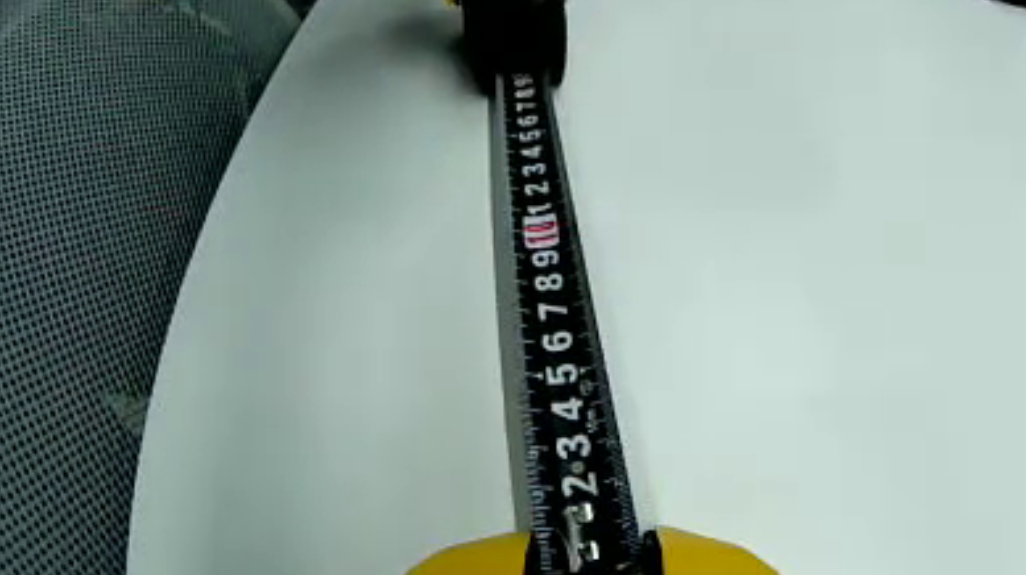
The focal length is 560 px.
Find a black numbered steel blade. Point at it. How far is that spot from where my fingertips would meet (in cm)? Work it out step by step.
Where the fingertips would meet: at (609, 511), depth ≈ 12.5 cm
Black numbered steel blade: at (584, 526), depth ≈ 11.4 cm
Forward = object depth − fingertip depth = 11.4 − 12.5 = -1.1 cm
Right of the fingertips ≈ -0.6 cm
Down from the fingertips ≈ -0.2 cm
Total distance = √(forward² + right² + down²) = √((-1.1)² + (-0.6)² + (-0.2)²) = 1.3 cm
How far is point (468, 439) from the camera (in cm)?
14.0
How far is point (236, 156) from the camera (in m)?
0.222
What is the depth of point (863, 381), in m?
0.146
